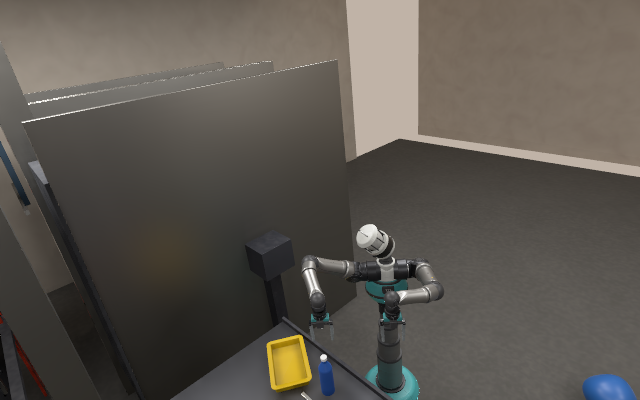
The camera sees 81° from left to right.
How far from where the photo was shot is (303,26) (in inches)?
237.90

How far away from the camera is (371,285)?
209.8 centimetres

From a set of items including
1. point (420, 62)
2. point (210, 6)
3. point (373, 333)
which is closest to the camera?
point (373, 333)

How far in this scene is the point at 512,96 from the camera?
6925mm

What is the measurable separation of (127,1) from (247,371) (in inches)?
170.39

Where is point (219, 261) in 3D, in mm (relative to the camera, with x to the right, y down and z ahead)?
(-699, 428, 2615)

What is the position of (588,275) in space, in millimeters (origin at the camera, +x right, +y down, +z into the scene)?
(2693, 757, 3772)

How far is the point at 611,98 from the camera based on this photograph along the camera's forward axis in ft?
19.248

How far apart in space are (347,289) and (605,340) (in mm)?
2166

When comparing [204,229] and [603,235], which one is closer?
[204,229]

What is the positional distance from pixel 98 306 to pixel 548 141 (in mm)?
7258

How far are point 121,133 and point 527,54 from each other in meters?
6.817

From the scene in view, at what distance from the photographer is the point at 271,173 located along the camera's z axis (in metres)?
2.733

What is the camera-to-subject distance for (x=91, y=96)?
258.7cm

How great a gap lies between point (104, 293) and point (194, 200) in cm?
72.3

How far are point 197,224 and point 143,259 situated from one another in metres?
0.376

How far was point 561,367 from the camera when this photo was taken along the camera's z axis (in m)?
2.872

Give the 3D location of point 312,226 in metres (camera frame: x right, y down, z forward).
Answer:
(-0.063, 0.223, 3.161)

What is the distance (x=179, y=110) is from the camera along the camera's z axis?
2.172 meters

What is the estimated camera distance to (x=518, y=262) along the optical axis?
160.58 inches

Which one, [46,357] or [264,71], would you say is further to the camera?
[264,71]

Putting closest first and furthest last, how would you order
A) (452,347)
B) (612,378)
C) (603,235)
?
(612,378) < (452,347) < (603,235)

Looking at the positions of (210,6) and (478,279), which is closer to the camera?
(478,279)
